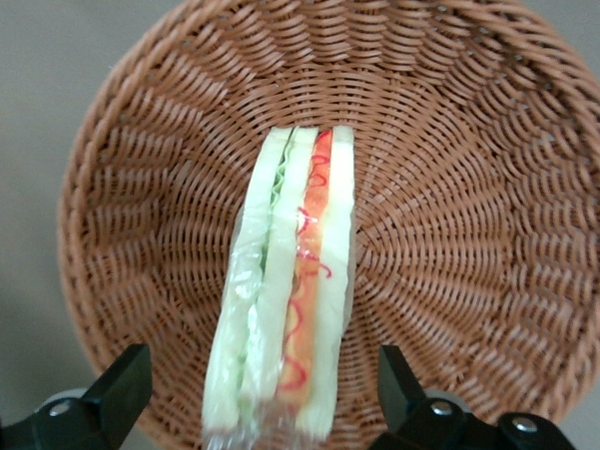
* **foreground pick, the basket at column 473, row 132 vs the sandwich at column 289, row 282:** The sandwich.
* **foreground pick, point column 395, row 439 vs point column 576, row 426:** Point column 395, row 439.
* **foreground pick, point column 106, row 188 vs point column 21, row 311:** Point column 106, row 188.
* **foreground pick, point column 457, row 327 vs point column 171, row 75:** Point column 171, row 75.
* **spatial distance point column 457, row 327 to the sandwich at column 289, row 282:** 142 millimetres.
